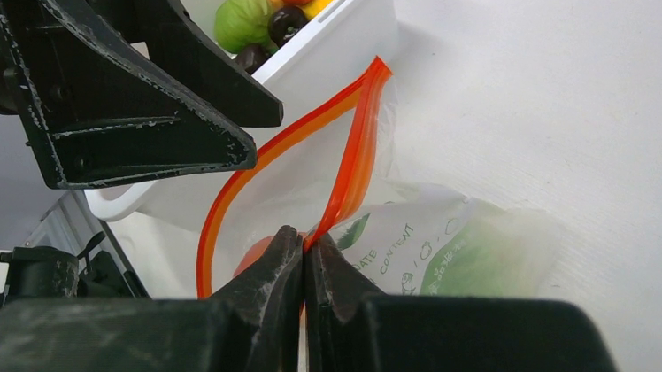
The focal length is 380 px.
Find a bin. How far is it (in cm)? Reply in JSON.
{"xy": [327, 40], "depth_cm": 39.2}
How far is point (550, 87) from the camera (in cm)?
39.7
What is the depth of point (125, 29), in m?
0.203
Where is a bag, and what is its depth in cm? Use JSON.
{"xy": [442, 244], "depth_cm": 35.8}
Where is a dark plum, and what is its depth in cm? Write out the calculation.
Pixel: (288, 21)
Edges: (270, 36), (301, 9)
Size in pixels = sqrt((301 - 270)^2 + (36 - 9)^2) = 41 px
Actual size ≈ 5.6 cm
Distance = focal length * actual size / size in pixels = 380 * 5.6 / 41 = 51.9 cm
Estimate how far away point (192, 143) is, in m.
0.163
